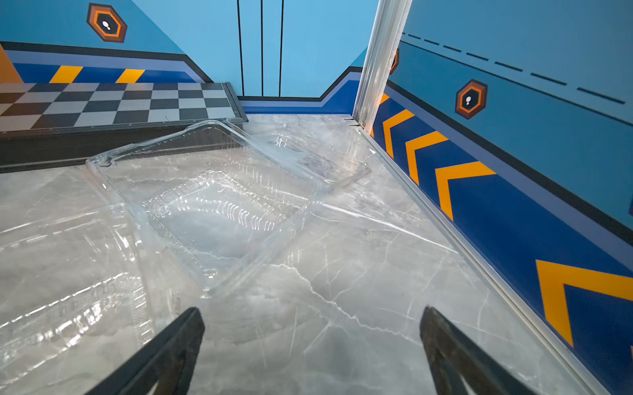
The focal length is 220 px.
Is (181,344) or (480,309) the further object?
(480,309)

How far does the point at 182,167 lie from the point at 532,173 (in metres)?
0.414

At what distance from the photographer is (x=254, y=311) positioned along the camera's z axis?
17.4 cm

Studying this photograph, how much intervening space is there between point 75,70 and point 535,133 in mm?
637

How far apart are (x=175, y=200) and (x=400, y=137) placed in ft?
1.318

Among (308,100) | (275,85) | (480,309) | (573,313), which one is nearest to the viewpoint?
(480,309)

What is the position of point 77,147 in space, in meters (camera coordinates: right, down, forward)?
(-0.273, -0.049, 0.260)

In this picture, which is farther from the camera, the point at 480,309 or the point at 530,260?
the point at 530,260

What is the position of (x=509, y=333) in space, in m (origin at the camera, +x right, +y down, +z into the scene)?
(0.171, 0.112, 0.190)

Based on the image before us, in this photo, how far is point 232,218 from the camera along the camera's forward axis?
0.774ft

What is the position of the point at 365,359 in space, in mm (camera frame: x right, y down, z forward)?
(40, 113, 160)

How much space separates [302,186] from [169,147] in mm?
188

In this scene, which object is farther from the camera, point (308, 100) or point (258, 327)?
point (308, 100)

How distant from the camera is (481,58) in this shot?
0.290 meters

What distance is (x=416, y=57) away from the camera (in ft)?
1.279

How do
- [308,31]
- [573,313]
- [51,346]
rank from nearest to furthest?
[51,346], [573,313], [308,31]

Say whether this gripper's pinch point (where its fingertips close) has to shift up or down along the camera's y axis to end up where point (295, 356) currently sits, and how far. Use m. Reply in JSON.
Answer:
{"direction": "down", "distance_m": 0.056}

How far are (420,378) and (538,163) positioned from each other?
0.242 meters

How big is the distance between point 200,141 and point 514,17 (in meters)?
0.412

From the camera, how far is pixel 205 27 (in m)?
0.367

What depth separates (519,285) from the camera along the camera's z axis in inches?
10.54

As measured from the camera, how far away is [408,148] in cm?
42.7

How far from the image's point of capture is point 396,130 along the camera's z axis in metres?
0.456

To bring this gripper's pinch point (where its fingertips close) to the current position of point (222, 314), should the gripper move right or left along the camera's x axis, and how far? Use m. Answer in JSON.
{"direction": "left", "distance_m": 0.068}

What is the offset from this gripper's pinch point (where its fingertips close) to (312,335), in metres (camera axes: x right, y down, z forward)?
(0.001, 0.049, 0.071)

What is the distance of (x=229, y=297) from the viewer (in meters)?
0.178

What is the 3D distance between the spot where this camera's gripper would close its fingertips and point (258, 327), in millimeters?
91
